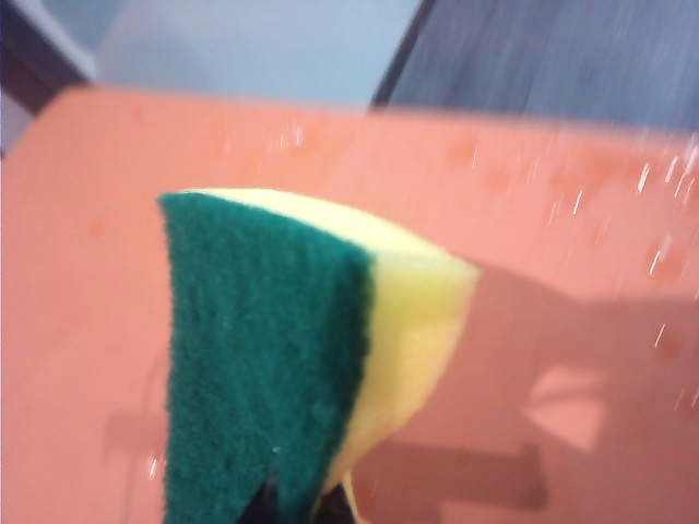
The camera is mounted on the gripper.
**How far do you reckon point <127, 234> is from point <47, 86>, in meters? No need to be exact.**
~0.31 m

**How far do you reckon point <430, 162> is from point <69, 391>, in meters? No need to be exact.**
~0.23 m

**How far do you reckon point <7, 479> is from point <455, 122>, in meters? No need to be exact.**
~0.31 m

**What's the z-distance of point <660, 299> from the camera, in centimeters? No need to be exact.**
It's 20 cm away.

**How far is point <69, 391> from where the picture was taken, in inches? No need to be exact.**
I'd estimate 11 in.

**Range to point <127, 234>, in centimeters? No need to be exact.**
Its depth is about 32 cm.

